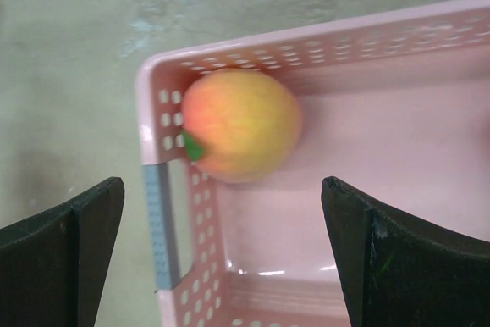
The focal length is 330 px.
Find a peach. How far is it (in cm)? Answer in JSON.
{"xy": [240, 124], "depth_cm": 18.8}
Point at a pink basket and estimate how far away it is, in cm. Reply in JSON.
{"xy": [170, 221], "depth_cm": 21.1}
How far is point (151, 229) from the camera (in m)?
0.205
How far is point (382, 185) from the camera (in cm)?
23.6
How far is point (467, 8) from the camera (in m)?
0.142
